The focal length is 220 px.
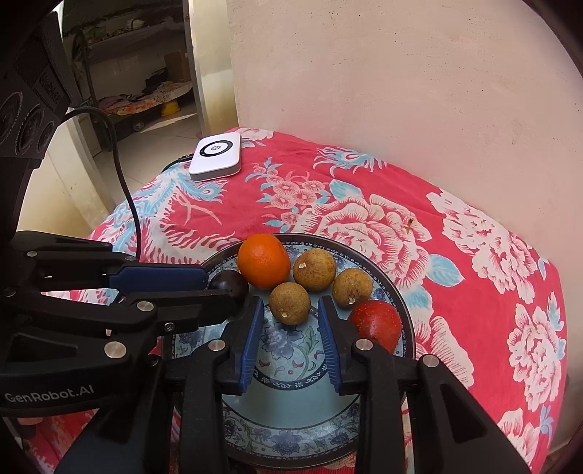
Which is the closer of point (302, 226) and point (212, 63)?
point (302, 226)

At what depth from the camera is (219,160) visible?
227 millimetres

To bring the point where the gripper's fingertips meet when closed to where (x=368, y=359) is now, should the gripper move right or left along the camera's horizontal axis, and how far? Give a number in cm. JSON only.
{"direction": "right", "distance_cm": 2.6}

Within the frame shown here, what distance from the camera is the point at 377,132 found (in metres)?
0.222

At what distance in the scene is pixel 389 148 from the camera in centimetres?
22.7

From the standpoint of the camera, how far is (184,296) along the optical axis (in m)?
0.088

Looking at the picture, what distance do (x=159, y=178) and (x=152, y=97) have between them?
2726 mm

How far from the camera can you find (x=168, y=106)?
6.584 ft

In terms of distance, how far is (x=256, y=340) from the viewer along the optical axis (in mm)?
92

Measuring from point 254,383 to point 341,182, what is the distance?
19.5 cm

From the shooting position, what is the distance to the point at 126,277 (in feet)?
0.307

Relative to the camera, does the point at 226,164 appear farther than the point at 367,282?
Yes

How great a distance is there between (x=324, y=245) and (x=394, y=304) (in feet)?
0.207

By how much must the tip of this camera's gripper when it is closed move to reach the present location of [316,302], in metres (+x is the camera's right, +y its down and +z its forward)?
(0.014, -0.001, 0.009)

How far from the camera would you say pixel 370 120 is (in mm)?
217

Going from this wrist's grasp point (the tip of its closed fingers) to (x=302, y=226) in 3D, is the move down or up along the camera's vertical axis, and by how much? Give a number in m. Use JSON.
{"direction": "up", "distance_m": 0.052}

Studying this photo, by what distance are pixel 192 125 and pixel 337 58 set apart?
204.6 centimetres

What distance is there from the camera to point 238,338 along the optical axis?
0.084 metres

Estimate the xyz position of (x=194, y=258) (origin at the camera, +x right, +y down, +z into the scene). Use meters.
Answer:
(-0.075, 0.010, 0.161)

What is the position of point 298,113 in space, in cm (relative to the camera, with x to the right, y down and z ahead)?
(0.9, -17.2, 25.8)

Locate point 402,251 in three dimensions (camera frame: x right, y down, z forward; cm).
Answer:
(9.0, 0.4, 16.8)

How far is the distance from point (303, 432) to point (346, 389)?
5.5cm

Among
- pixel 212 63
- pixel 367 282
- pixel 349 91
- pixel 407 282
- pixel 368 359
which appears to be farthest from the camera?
pixel 212 63

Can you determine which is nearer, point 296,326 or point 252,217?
point 296,326

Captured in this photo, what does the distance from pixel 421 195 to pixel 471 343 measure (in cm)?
15.9

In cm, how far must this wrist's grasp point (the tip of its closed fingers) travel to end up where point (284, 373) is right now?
3.9

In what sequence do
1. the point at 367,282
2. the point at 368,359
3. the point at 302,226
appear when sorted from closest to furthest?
the point at 368,359 → the point at 367,282 → the point at 302,226
